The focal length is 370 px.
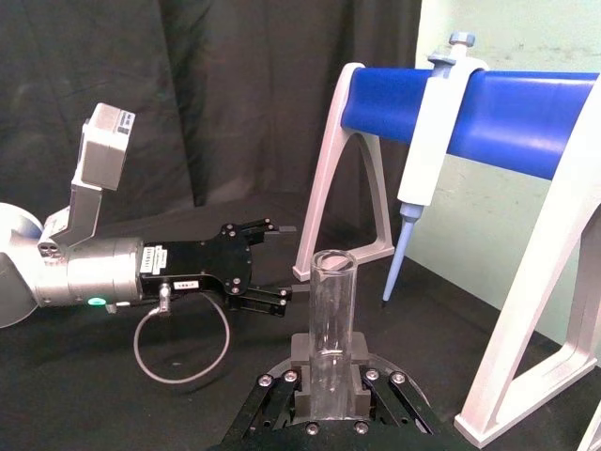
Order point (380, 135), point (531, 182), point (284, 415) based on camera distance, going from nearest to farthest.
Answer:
point (284, 415)
point (380, 135)
point (531, 182)

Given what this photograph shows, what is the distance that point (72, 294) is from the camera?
0.977 feet

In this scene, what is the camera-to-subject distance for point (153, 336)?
412mm

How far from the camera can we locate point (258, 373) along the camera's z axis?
0.367 m

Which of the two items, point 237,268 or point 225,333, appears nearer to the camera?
point 237,268

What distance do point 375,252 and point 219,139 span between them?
1.271 feet

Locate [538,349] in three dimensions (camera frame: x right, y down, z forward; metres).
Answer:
(0.254, 0.132, 0.391)

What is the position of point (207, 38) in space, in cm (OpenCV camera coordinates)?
(-16.5, -33.4, 65.1)

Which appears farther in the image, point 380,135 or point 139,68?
point 139,68

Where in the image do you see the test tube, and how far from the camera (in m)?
[331, 323], 0.133 m

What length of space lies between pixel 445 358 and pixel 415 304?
91 mm

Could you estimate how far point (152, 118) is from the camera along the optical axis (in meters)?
0.655

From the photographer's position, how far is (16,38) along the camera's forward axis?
0.534 m

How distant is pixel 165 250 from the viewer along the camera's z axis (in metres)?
0.336

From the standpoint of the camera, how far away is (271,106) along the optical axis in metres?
0.752

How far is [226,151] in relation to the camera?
2.485ft

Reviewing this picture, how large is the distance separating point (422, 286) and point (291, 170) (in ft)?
1.402

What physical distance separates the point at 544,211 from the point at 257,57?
60.2 cm
